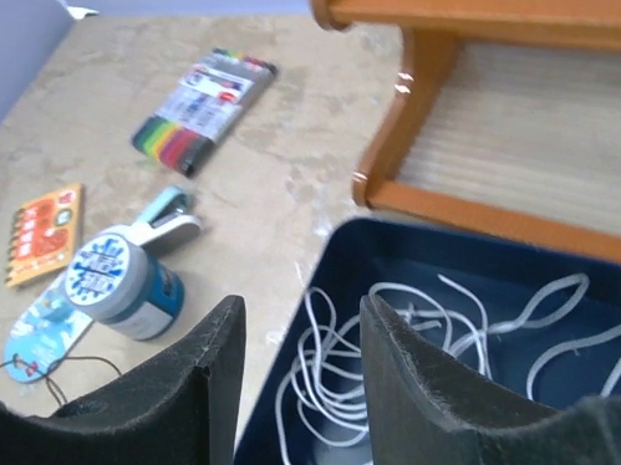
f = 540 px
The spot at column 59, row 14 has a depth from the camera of 80.9 centimetres.
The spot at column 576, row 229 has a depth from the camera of 32.7 centimetres.
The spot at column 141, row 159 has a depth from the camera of 56.0 centimetres.
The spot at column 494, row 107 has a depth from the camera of 42.1 centimetres.
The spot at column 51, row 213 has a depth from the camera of 55.8 centimetres.
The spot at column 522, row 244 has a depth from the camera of 29.8 centimetres.
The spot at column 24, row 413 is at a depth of 45.1 centimetres.
